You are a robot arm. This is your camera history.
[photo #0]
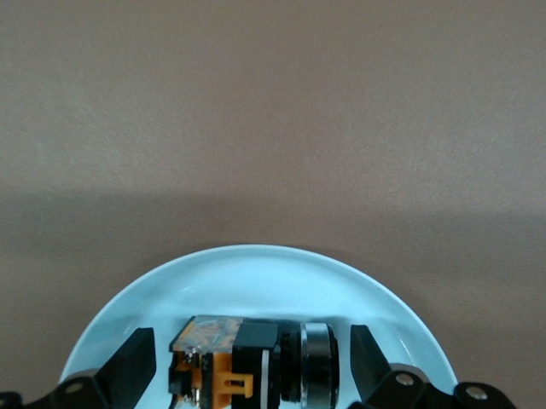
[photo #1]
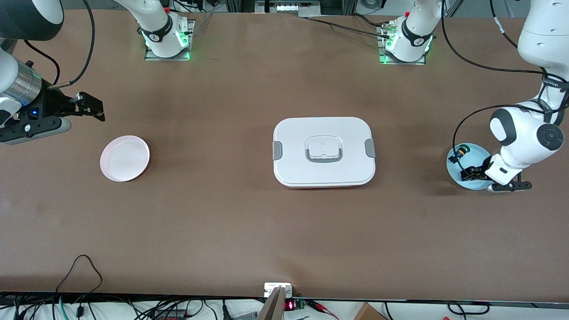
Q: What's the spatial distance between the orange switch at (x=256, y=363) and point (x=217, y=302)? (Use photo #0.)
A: Around 4.1 cm
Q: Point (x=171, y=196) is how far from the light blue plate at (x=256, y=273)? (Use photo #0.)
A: Around 5.5 cm
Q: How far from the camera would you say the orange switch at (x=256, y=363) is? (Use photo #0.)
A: Around 12.5 cm
